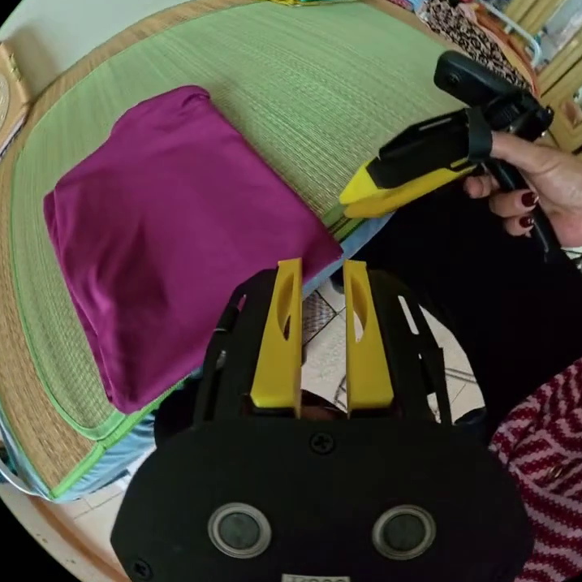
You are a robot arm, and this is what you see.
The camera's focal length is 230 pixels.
**what is distance between pixel 246,75 and pixel 228,144
Measure in centimetres.**
23.5 cm

**Pixel 243,101 or pixel 320,239, farther from camera?**
pixel 243,101

**how far pixel 129,263 from pixel 317,135
Measure in centimetres.**
32.6 cm

**Pixel 317,135 — depth (centimetres)?**
30.6 cm

**Determine whether pixel 140,317 is positioned farther from the camera than pixel 246,75.**
no

